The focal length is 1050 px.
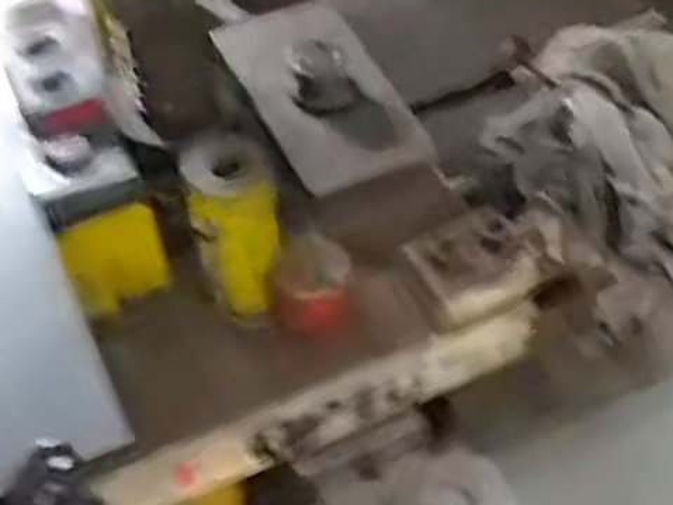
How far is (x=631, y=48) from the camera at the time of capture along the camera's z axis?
79.2cm

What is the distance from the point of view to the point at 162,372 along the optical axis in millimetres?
549

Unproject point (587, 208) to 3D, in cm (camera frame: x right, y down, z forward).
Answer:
(18.5, -3.2, 76.1)

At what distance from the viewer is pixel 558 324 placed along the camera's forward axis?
68.4 cm

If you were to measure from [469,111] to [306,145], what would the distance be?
269 millimetres

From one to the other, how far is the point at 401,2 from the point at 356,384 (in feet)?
1.717

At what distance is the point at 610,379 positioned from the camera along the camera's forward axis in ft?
2.268

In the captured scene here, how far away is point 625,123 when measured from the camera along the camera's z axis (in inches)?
30.35

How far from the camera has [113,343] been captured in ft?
1.813

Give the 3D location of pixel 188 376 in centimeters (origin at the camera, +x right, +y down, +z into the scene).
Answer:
(-7.4, 6.3, 54.8)

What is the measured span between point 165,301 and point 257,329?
5.0 centimetres

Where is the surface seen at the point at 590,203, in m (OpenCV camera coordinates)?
(0.187, -0.036, 0.759)

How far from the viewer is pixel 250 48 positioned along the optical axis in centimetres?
67.0

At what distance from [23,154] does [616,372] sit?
40.0 cm

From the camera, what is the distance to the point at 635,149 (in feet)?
2.418

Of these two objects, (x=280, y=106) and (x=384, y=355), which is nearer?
(x=384, y=355)

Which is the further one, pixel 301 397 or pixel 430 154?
pixel 430 154

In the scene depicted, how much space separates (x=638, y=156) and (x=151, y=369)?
38.3cm

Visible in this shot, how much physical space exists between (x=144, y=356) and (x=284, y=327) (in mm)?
73

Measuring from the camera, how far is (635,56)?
0.793 metres
